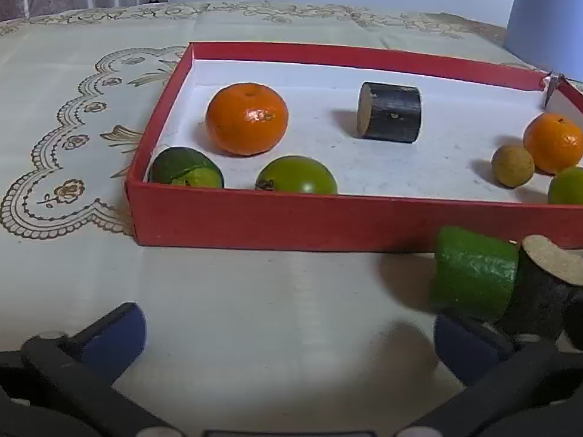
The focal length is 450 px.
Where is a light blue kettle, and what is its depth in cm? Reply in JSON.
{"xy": [562, 25], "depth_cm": 45.6}
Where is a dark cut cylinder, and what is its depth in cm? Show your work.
Location: (390, 109)
Edges: (357, 109), (421, 116)
Size in the image = √((421 - 357)² + (116 - 109)²) = 64 px
Actual size ≈ 3.9 cm
Distance from the camera = focal length · actual size / size in the image = 450 · 3.9 / 64 = 27.4 cm
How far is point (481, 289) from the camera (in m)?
0.15
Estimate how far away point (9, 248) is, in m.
0.18
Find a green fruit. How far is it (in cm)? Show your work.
Location: (287, 173)
Edges: (260, 173), (332, 175)
Size in the image = √((332 - 260)² + (175 - 173)²) = 72 px
Actual size ≈ 3.1 cm
Distance from the camera = focal length · actual size / size in the image = 450 · 3.1 / 72 = 19.4 cm
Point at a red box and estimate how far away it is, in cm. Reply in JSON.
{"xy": [469, 93], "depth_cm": 34.0}
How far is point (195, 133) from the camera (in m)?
0.26
